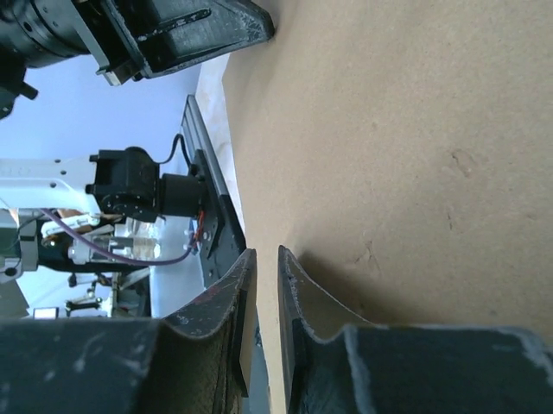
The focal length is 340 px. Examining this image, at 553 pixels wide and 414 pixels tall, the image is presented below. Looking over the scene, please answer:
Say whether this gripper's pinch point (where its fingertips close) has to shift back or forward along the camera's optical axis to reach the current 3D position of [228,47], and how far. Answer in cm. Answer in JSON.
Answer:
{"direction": "forward", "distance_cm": 5.4}

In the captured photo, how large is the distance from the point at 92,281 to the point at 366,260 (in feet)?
10.583

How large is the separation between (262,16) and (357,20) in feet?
0.266

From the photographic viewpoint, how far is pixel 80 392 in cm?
2.9

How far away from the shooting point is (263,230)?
200 mm

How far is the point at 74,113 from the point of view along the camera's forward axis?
26.48 inches

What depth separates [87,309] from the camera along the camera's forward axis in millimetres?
2551

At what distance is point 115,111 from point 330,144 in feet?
2.240

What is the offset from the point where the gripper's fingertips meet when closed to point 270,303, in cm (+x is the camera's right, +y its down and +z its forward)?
(0.0, 3.1, 3.5)

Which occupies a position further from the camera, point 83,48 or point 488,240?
point 83,48

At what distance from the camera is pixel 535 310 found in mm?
66

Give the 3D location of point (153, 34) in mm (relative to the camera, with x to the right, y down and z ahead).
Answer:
(-76, -108, 206)

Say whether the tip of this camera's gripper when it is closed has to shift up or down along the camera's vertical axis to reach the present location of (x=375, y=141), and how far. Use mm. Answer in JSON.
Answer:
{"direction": "up", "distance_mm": 43}

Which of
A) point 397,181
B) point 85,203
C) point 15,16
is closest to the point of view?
point 397,181

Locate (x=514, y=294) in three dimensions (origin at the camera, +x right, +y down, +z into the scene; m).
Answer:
(0.049, 0.018, 0.069)

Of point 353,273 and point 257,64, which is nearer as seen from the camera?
point 353,273

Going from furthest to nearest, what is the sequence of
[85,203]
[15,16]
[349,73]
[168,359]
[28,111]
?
[28,111]
[85,203]
[15,16]
[349,73]
[168,359]

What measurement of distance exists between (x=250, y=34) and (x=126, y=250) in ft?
2.599

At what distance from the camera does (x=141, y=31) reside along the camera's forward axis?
20.3 cm

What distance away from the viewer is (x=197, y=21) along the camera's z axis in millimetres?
198

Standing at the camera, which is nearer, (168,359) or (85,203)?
(168,359)

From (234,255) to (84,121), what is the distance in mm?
514

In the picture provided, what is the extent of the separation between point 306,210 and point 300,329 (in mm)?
88

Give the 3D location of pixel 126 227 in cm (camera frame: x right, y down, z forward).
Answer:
(-39.8, 4.6, 89.6)

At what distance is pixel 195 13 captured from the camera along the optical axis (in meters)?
0.195

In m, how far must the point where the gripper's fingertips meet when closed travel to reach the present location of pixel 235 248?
0.244

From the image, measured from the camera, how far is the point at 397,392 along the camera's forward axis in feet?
0.097
